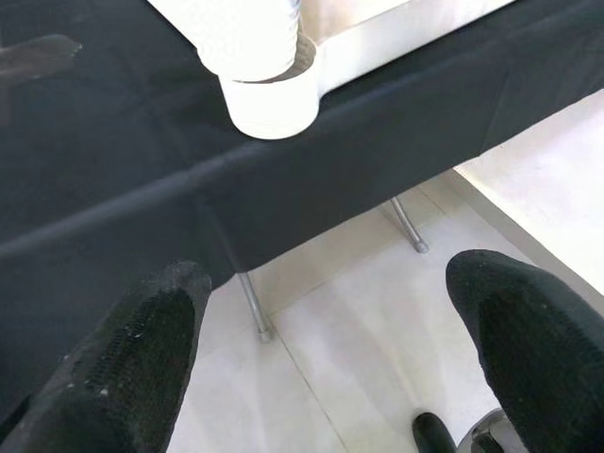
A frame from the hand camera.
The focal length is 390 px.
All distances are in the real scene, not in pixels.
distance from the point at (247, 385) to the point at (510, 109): 75.5 centimeters
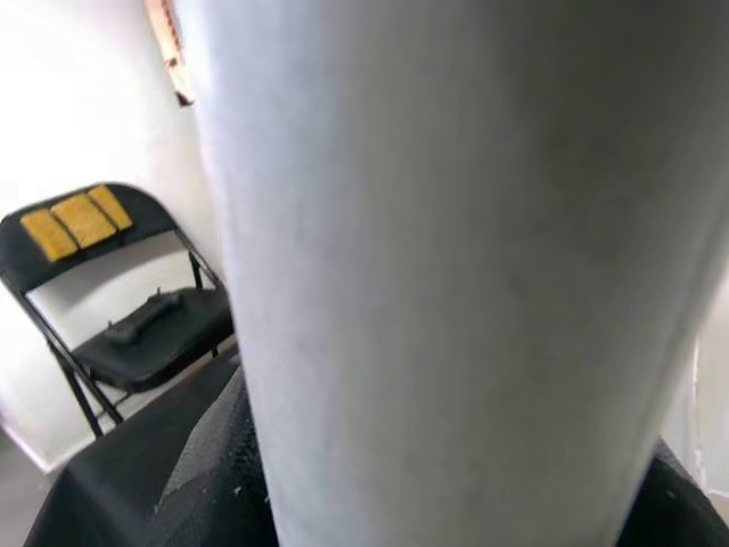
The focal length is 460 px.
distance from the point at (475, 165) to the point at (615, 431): 4.1 centimeters
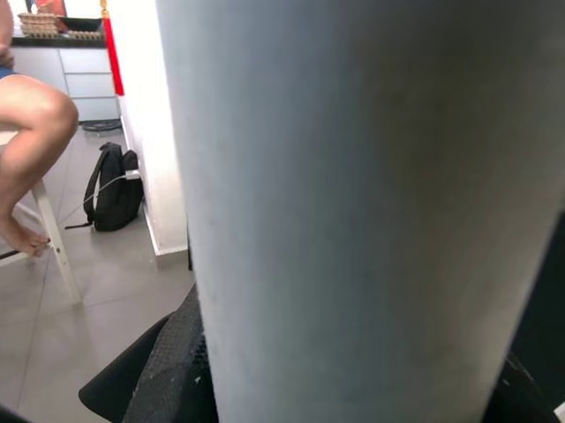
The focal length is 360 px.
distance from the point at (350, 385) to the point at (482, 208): 3.6 centimeters
